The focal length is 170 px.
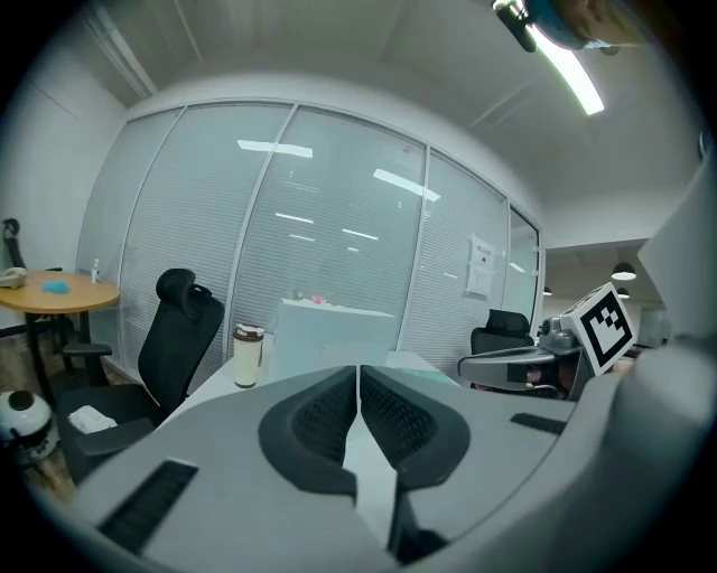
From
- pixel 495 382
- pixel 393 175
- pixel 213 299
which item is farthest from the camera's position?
pixel 393 175

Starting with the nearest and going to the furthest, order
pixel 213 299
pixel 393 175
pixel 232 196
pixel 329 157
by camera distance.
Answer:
pixel 213 299
pixel 232 196
pixel 329 157
pixel 393 175

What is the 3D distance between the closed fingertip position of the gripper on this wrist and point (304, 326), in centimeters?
18.9

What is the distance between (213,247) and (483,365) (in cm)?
125.4

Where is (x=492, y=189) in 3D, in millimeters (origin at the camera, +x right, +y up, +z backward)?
(1414, 975, -1356)

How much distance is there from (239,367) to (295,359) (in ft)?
1.00

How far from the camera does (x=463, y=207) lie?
1.25 m

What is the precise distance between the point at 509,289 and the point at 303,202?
2044mm

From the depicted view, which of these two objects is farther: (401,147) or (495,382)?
(401,147)

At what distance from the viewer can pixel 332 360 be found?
0.29m

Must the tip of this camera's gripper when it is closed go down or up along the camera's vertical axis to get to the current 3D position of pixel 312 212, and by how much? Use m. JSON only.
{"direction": "up", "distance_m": 0.489}

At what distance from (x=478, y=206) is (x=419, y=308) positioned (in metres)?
1.14

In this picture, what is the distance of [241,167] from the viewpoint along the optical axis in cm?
85.6

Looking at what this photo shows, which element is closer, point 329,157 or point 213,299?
point 213,299

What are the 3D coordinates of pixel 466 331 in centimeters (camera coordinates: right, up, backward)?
(94.7, -42.1, -128.4)

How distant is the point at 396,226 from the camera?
1105 mm

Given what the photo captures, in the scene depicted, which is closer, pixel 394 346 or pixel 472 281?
pixel 394 346

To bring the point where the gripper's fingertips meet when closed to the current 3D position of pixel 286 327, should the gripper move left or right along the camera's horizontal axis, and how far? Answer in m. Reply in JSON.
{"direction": "left", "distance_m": 0.122}

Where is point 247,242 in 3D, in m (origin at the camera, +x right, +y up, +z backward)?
(-0.650, 0.243, -0.896)

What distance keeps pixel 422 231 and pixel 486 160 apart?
1.40 m

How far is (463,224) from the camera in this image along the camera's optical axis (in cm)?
124.7

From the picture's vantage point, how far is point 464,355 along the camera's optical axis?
4.230 feet

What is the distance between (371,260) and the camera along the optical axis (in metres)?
1.07

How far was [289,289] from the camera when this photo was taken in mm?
964

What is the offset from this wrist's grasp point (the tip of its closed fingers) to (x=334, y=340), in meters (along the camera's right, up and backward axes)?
(-0.048, -0.051, -0.186)

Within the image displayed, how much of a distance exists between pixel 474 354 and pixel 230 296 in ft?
5.33

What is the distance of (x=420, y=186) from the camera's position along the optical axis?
1146 mm
